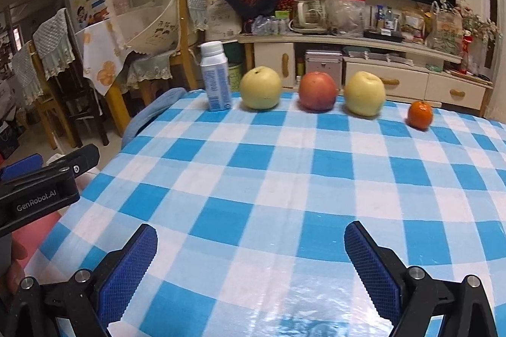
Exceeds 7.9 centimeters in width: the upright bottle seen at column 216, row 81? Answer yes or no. No.
